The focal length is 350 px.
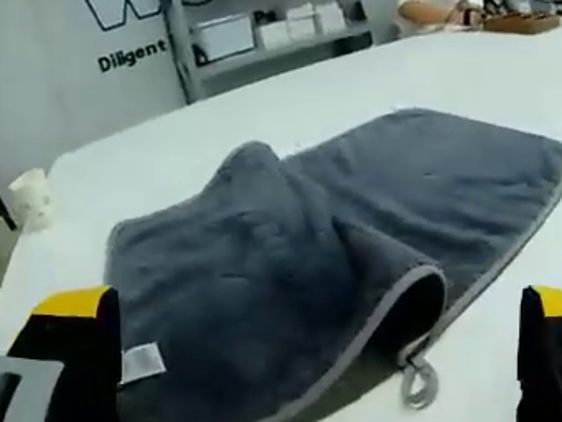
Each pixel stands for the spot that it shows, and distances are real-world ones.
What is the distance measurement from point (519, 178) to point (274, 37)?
7.813 feet

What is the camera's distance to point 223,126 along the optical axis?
2.428ft

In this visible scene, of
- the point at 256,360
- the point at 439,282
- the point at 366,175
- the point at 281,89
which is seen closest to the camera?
the point at 439,282

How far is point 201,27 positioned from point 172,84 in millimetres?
592

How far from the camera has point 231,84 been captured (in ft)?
8.500

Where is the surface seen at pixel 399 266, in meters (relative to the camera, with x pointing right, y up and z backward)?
(0.072, -0.036, -0.206)

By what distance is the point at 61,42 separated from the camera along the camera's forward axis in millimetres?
1933

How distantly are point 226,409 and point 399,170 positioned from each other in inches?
12.72

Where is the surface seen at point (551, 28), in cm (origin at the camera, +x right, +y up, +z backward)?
(111.6, 69.4, -96.6)

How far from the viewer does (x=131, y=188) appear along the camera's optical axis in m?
0.565

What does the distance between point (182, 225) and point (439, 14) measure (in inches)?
56.60

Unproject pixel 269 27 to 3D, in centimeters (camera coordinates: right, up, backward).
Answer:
(-10.5, 131.9, -228.0)

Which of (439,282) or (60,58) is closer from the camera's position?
(439,282)

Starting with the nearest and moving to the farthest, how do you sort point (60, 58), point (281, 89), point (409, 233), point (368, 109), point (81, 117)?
point (409, 233) < point (368, 109) < point (281, 89) < point (60, 58) < point (81, 117)

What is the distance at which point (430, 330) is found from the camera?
0.722 feet

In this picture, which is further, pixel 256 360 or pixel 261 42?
pixel 261 42

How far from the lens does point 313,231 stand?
1.026ft

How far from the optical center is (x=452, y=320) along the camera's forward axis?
225 millimetres

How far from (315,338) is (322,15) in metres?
2.706

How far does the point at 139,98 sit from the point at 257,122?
2105 millimetres

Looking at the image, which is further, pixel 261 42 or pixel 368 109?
pixel 261 42

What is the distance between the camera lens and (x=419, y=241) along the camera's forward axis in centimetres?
29.4

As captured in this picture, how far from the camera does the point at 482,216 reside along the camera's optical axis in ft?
0.966
